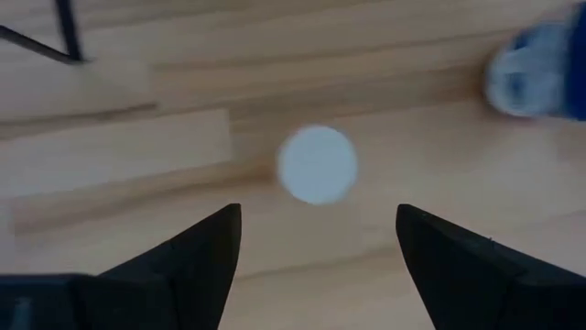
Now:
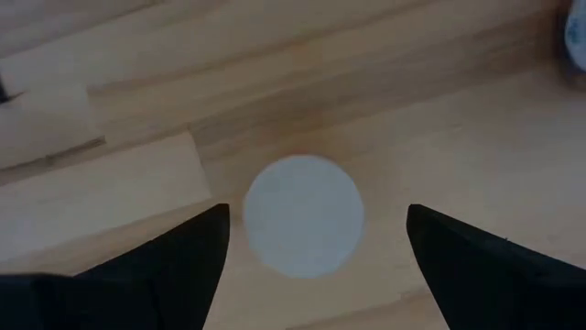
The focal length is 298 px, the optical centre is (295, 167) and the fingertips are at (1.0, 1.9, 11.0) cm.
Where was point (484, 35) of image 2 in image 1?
[436, 73]
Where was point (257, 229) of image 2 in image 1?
[285, 170]
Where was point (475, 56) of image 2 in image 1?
[427, 86]
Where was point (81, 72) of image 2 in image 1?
[148, 51]
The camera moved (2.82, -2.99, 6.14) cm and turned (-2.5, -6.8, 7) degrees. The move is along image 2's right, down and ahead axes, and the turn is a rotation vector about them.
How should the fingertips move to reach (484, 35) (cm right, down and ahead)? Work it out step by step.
Same point in image 1: (436, 73)
Lens distortion: small
Corrected for the turn = (436, 73) rotated by (2.5, 6.8, -7) degrees = (470, 32)
Shift in x = 470 - 484 = -14 px
Pixels from centre = 470 - 295 = 175 px
Depth = (focal length * move right - pixels from centre * move ahead) / shift = (298 * 2.82 - 175 * 6.14) / (-14) = (840.36 - 1074.5) / (-14) = -234.14 / (-14) = 16.7 cm
Right of the camera ≈ 10.8 cm
Down from the camera ≈ -7.5 cm
Offset = (right, down, depth) - fingertips = (10.8, -7.5, 16.7) - (1.0, 1.9, 11.0) = (9.8, -9.4, 5.7) cm
Would the fingertips close on that exact spot? no
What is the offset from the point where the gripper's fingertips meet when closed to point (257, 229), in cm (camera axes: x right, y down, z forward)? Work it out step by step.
Same point in image 1: (285, 170)
Lens distortion: small
Corrected for the turn = (285, 170) rotated by (2.5, 6.8, -7) degrees = (320, 156)
Shift in y = 156 - 229 = -73 px
Pixels from centre = 156 - 167 = -11 px
Depth = (focal length * move down - pixels from centre * move ahead) / shift = (298 * (-2.99) - (-11) * 6.14) / (-73) = (-891.02 - (-67.54)) / (-73) = -823.48 / (-73) = 11.3 cm
Right of the camera = (x - centre x) * depth / focal length = (257 - 295) * 11.3 / 298 = -1.4 cm
Down from the camera = (y - centre y) * depth / focal length = (229 - 167) * 11.3 / 298 = 2.4 cm
Offset = (right, down, depth) - fingertips = (-1.4, 2.4, 11.3) - (1.0, 1.9, 11.0) = (-2.4, 0.5, 0.3) cm
Would the fingertips close on that exact spot? maybe
